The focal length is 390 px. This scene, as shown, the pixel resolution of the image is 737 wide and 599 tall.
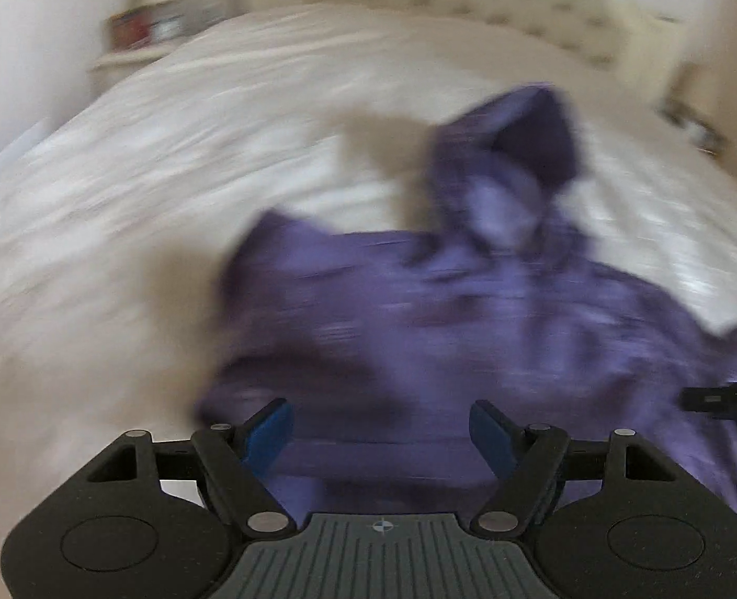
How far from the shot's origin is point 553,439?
8.7cm

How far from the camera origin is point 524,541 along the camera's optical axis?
0.054 m

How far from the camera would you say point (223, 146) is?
377 mm

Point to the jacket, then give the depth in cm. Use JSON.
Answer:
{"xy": [465, 309], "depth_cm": 24.2}

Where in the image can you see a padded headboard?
(517, 0)

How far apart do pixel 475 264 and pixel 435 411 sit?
12.6 centimetres

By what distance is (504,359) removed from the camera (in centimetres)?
22.4

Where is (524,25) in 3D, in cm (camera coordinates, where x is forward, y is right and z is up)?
(111.6, 57.2, 105.8)

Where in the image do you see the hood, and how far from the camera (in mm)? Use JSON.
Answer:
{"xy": [511, 157], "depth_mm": 425}

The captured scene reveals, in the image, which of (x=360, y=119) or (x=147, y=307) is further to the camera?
(x=360, y=119)

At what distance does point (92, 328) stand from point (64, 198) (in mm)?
168

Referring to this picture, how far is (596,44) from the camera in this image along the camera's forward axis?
108.6 cm

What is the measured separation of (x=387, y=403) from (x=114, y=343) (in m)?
0.187

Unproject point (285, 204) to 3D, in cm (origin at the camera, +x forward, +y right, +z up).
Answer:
(32.7, -7.3, 8.3)

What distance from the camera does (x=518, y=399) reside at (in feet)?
0.685

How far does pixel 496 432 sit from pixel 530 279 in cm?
19.6

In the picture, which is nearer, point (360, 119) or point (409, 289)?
point (409, 289)

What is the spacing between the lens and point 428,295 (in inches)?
9.64

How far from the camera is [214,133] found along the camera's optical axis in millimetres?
394

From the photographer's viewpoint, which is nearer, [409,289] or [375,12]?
[409,289]
